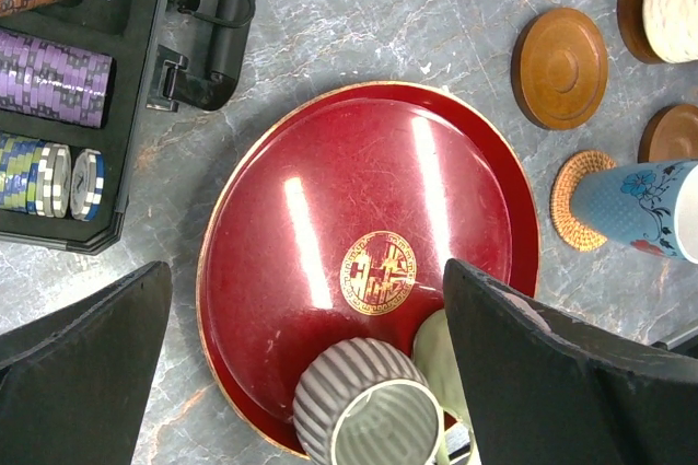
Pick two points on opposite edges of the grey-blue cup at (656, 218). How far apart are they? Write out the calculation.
True size ≈ 7.5 cm
Opposite edges: (656, 162), (656, 254)
Size in pixels = 254 − 162 = 92 px
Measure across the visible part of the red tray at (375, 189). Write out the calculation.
True size ≈ 29.0 cm
Opposite edges: (204, 347), (505, 140)
Size in pixels = √((505 − 204)² + (347 − 140)²) = 365 px
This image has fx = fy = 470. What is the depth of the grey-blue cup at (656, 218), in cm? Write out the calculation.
Distance from the camera = focal length × true size ÷ size in pixels = 470 × 7.5 ÷ 92 = 38.3 cm
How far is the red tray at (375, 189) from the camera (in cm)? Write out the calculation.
Distance from the camera = focal length × true size ÷ size in pixels = 470 × 29.0 ÷ 365 = 37.3 cm
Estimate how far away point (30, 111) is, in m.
0.241
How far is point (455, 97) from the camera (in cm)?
36.9
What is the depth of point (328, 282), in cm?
37.4
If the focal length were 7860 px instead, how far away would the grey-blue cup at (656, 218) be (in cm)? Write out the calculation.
Distance from the camera = focal length × true size ÷ size in pixels = 7860 × 7.5 ÷ 92 = 640.8 cm
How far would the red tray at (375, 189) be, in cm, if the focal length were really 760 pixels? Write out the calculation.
Distance from the camera = focal length × true size ÷ size in pixels = 760 × 29.0 ÷ 365 = 60.4 cm
